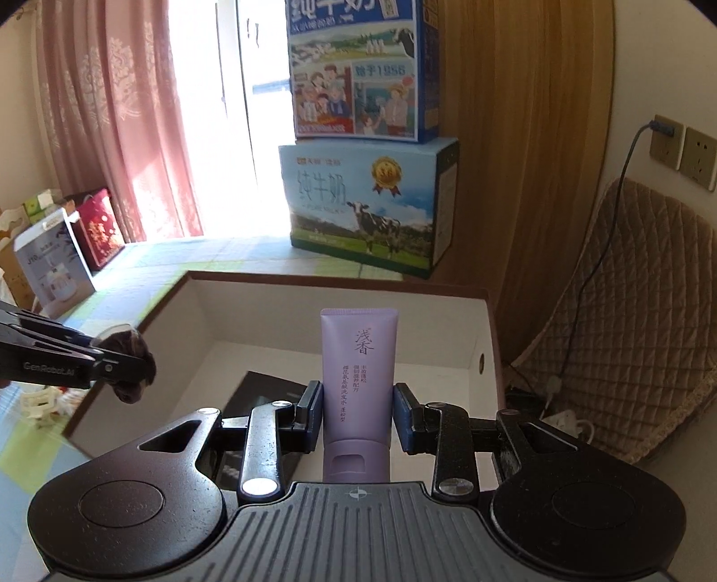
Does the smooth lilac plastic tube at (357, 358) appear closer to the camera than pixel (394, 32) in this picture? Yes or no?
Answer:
yes
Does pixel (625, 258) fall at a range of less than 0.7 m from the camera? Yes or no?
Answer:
yes
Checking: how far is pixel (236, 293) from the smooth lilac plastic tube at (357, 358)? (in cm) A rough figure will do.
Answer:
roughly 28 cm
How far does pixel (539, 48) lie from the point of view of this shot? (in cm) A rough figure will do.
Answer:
roughly 40 cm
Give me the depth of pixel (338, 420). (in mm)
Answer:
roughly 119 mm
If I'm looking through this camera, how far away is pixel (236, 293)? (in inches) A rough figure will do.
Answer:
roughly 14 in
